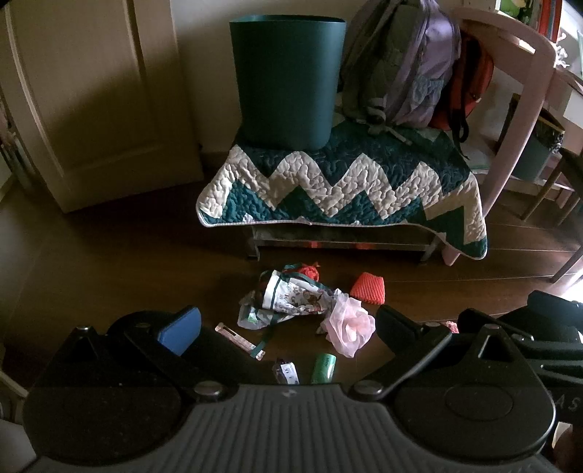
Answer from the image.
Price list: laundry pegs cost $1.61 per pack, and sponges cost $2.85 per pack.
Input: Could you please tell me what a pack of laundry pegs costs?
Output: $1.61 per pack
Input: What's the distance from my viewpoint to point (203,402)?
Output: ~55mm
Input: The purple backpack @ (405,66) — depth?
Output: ~514mm
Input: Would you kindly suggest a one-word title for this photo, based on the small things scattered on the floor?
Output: Clutter
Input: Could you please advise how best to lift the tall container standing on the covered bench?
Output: Grip both sides, keeping it upright
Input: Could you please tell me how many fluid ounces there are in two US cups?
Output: There are 16 US fluid ounces in two US cups.
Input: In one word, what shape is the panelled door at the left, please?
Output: Rectangular
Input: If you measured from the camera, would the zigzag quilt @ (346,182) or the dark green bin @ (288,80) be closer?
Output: the dark green bin
